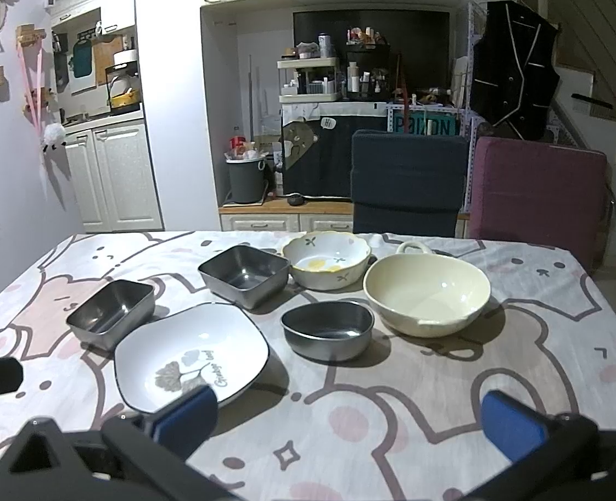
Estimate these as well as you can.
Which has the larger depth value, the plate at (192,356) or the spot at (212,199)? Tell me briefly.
Probably the spot at (212,199).
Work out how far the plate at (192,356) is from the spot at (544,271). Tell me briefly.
My estimate is 0.58 meters.
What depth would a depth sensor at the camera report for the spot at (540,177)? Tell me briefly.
Around 1.82 meters.
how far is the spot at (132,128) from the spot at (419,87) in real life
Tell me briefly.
Just about 1.79 meters.
